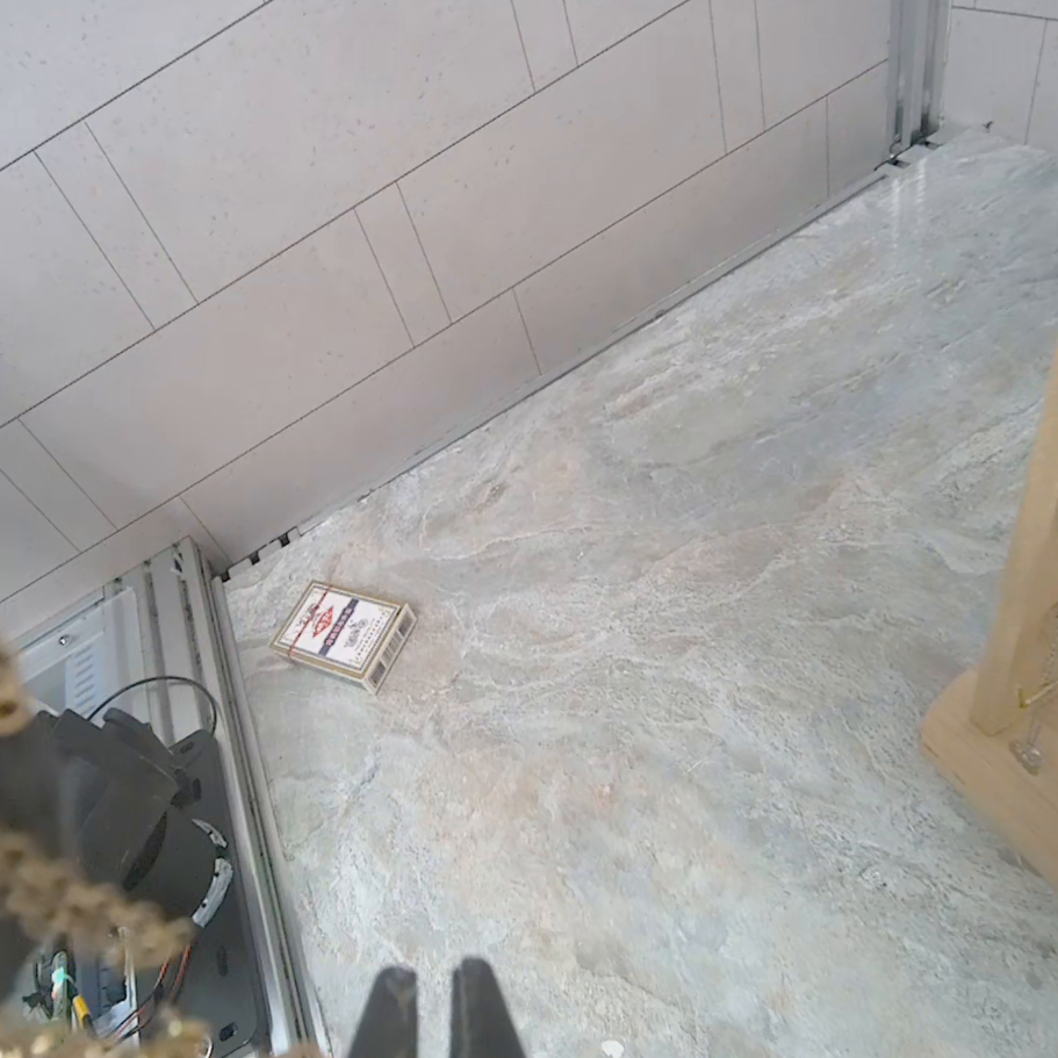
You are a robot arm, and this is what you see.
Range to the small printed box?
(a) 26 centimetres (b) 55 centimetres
(b)

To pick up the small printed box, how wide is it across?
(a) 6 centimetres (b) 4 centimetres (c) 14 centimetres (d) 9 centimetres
(a)

